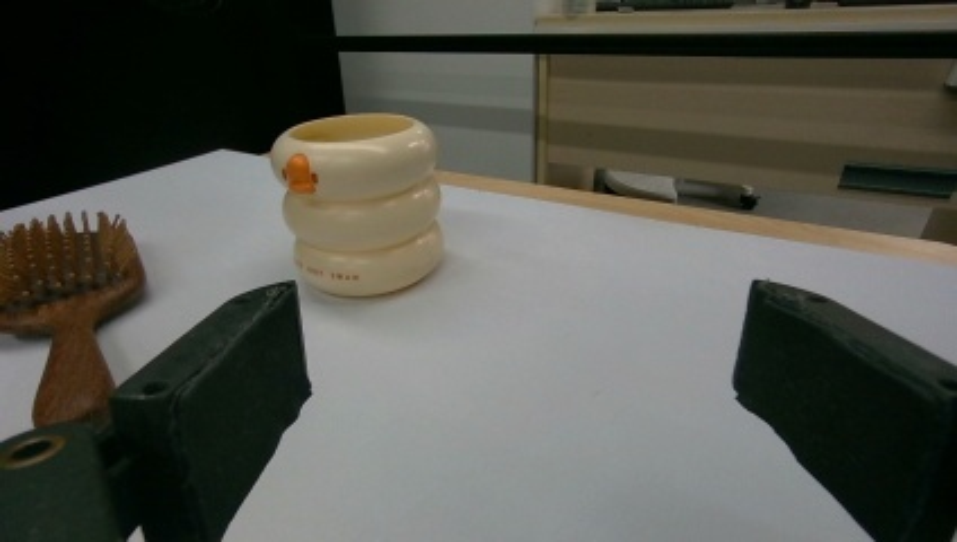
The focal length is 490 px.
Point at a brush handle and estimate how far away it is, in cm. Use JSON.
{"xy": [75, 389], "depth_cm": 21.5}
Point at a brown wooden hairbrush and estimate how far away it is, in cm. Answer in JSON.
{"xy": [71, 269], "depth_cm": 31.1}
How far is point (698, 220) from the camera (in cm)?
45.9
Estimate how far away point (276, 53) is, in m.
1.210
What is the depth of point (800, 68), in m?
1.141
